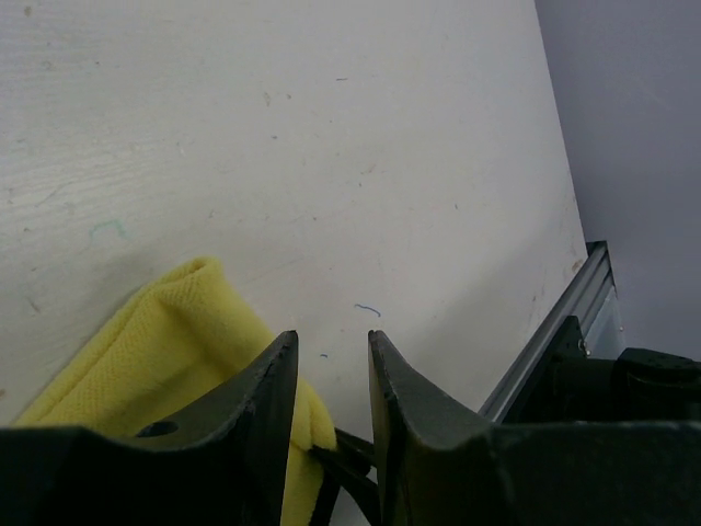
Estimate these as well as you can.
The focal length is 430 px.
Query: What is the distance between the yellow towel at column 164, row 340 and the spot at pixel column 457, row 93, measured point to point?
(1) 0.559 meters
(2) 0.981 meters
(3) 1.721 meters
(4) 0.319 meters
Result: (4)
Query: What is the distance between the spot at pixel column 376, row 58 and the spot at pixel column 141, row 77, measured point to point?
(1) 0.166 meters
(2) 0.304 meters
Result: (1)
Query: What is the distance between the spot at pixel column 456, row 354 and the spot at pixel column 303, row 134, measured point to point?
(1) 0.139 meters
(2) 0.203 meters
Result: (2)
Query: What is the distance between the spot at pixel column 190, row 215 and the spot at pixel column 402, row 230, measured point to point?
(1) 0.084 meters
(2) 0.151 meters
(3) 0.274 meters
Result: (2)
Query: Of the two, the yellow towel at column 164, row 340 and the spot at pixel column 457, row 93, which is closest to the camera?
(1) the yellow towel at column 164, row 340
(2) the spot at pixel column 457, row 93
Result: (1)
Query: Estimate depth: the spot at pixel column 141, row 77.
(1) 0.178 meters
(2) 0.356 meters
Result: (1)
